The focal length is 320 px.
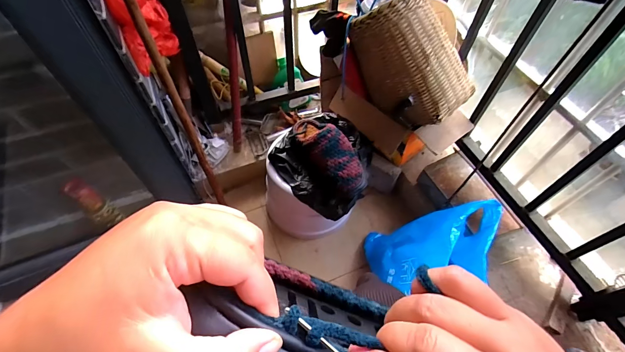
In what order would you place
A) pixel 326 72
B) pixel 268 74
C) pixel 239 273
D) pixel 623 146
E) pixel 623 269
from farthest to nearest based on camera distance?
1. pixel 623 269
2. pixel 268 74
3. pixel 326 72
4. pixel 623 146
5. pixel 239 273

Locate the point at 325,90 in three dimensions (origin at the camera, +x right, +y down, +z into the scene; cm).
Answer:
(4.2, -27.6, 102.8)

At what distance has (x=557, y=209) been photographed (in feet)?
2.959

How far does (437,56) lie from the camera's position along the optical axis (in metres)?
0.726

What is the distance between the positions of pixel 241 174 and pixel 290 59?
400 mm

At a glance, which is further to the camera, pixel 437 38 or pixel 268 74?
pixel 268 74

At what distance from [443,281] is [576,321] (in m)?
0.936

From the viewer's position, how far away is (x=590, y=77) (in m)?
0.716

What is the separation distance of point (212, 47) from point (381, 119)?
0.596m

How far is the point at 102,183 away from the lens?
34.14 inches

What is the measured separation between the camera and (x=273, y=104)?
1113 mm

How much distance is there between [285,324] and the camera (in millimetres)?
149

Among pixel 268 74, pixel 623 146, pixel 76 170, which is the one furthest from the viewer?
pixel 268 74

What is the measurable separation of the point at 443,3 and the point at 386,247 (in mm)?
656

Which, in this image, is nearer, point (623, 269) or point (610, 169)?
point (610, 169)

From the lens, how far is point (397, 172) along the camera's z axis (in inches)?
40.28

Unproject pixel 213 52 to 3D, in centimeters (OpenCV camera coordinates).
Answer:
(-32.5, -40.7, 104.1)

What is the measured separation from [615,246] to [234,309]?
1946 mm

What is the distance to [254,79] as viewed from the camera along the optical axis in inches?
43.18

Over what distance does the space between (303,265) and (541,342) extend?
0.836 metres

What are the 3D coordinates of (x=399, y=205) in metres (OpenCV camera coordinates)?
(0.300, 0.103, 1.089)

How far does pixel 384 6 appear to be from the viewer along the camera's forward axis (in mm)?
683

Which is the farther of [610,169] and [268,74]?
[268,74]
